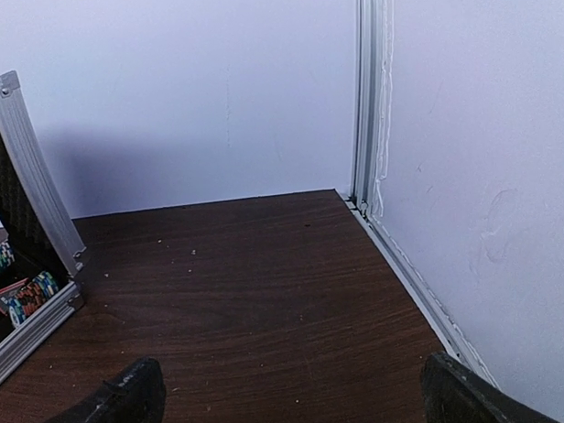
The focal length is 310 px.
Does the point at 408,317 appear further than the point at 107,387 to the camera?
Yes

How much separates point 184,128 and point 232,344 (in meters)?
0.31

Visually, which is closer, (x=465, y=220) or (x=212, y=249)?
(x=465, y=220)

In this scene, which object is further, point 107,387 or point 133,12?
point 133,12

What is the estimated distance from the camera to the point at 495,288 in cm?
22.8

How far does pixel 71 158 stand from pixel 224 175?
0.838 ft

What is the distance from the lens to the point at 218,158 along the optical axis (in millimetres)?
459

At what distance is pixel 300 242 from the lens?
380 millimetres

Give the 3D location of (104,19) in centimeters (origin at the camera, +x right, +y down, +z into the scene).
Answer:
(-25.4, -27.2, 33.4)

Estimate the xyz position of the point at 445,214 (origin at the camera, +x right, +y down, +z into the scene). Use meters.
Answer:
(0.181, 0.004, 0.311)

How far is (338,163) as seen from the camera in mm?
497

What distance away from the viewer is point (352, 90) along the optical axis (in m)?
0.45

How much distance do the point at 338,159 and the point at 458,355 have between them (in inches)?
13.69

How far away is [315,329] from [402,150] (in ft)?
0.89

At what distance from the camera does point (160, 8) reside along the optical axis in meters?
0.34

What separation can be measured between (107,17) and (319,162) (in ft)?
1.30

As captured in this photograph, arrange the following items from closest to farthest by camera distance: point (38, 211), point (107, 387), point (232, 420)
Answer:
point (107, 387)
point (232, 420)
point (38, 211)

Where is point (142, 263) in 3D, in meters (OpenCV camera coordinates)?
(-0.170, 0.063, 0.348)

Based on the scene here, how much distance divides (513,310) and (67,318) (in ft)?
1.40

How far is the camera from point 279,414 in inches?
7.46

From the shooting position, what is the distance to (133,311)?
0.908ft

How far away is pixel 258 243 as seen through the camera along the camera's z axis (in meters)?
0.38

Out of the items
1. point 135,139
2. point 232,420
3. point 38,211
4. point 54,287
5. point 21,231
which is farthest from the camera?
point 135,139
